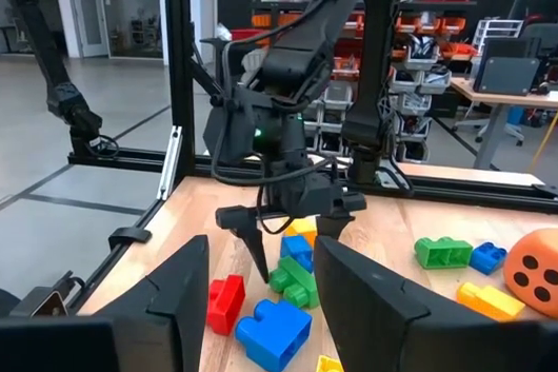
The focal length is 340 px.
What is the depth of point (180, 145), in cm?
67.6
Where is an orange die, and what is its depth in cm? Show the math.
Position in the image: (535, 267)
Opposite edges: (534, 231), (534, 308)
Apparent span = 308 - 231 = 77 px
True span ~ 9.0 cm
Depth = focal length * true span / apparent span = 340 * 9.0 / 77 = 39.7 cm
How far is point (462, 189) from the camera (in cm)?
64.5
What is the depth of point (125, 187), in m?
2.406
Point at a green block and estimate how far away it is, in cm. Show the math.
Position in the image: (445, 253)
Opposite edges: (443, 237), (443, 268)
Apparent span = 268 - 237 = 31 px
True span ~ 4.2 cm
Depth = focal length * true span / apparent span = 340 * 4.2 / 31 = 46.1 cm
